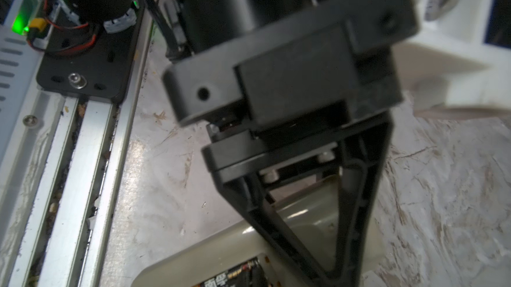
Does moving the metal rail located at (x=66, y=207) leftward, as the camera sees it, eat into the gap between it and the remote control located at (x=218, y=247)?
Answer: No
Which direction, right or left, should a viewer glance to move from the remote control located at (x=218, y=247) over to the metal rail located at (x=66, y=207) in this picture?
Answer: Left
